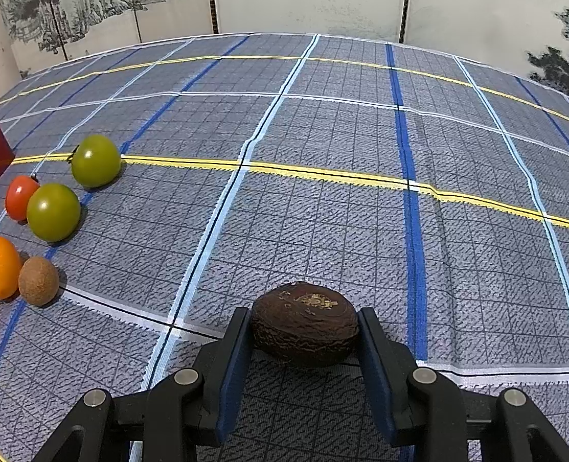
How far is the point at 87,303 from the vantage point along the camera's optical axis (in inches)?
5.37

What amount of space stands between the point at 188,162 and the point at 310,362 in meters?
0.16

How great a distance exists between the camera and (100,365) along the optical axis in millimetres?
115

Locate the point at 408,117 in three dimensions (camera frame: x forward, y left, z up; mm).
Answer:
(233, -102, 94)

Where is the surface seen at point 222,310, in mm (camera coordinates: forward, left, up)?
(133, 28, -35)

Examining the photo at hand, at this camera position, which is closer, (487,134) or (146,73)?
(487,134)

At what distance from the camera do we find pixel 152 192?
0.19 metres

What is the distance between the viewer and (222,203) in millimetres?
176

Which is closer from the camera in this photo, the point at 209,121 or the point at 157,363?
the point at 157,363

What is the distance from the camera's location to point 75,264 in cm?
15.2

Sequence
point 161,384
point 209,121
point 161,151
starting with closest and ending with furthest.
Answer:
1. point 161,384
2. point 161,151
3. point 209,121

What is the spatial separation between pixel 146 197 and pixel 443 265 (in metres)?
0.17

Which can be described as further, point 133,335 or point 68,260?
point 68,260

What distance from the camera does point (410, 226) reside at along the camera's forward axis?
0.16 metres

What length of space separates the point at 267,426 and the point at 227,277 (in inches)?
2.76

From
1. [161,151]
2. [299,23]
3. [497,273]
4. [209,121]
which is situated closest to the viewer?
[497,273]

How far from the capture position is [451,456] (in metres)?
0.04

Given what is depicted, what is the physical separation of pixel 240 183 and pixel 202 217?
3.3 cm

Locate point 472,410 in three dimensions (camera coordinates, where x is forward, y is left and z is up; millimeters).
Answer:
(61, -48, -47)

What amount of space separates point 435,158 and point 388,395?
0.18 meters

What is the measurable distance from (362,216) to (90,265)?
154 millimetres

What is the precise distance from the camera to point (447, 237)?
0.15 meters

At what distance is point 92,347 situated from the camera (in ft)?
0.40
